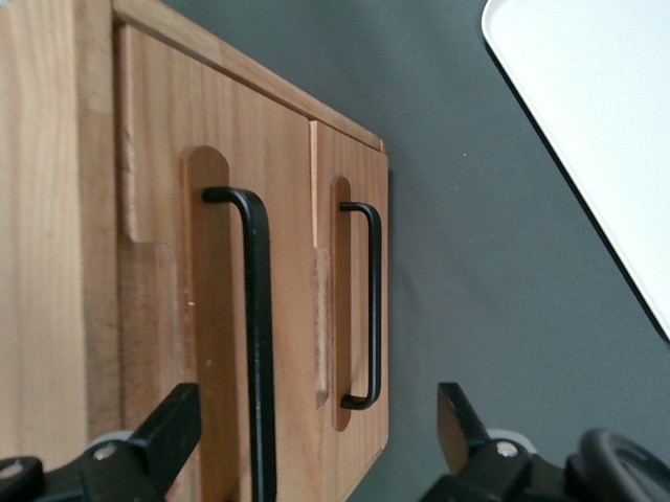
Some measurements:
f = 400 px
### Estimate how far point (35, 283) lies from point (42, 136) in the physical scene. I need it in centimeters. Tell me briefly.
Best guess: 5.8 centimeters.

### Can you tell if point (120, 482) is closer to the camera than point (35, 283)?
Yes

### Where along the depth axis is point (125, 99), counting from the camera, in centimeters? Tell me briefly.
Roughly 16.3 centimeters.

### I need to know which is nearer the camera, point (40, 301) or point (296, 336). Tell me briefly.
Going with point (40, 301).

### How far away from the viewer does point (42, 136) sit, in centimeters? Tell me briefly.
15.4 centimeters.

